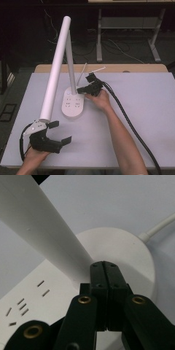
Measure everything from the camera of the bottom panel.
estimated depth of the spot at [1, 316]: 5.7in
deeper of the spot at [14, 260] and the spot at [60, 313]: The spot at [14, 260]
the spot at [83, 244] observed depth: 5.8in
